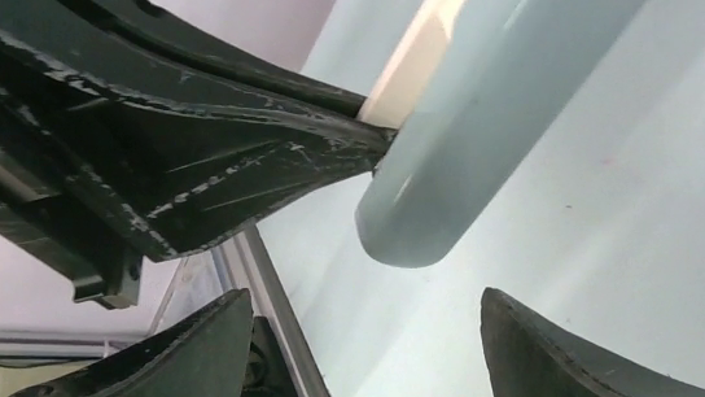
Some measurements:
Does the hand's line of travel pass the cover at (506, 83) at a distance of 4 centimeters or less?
No
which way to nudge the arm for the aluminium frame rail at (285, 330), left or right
Looks like left.
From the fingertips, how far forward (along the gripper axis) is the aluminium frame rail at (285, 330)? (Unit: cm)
13.3 centimeters from the fingertips.
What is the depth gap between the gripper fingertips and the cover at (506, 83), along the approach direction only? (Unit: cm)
Looks like 1.6 centimeters.
